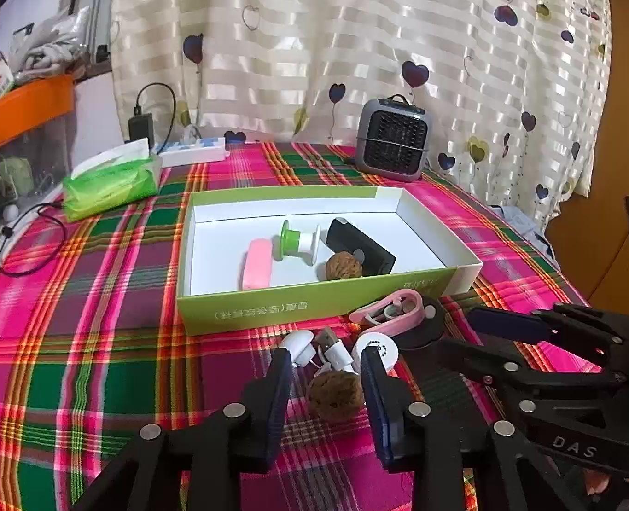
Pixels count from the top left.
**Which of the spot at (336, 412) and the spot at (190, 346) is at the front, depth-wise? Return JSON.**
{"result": "spot at (336, 412)"}

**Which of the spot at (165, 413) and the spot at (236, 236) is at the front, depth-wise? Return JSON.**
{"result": "spot at (165, 413)"}

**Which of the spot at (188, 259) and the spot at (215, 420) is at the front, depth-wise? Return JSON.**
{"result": "spot at (215, 420)"}

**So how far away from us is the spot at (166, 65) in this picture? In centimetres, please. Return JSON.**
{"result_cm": 38.4}

